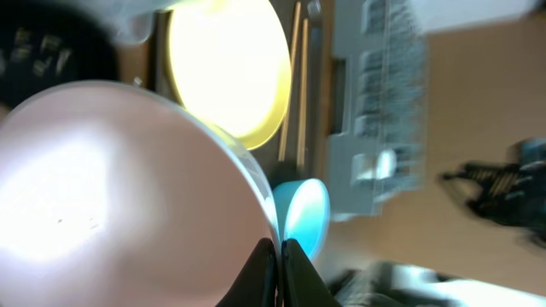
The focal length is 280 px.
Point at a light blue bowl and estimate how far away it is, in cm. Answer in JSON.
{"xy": [291, 194], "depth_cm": 35.5}
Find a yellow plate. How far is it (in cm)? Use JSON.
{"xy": [228, 56], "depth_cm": 30.1}
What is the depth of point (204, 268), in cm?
12.3
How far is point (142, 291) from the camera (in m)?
0.13
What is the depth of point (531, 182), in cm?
33.7
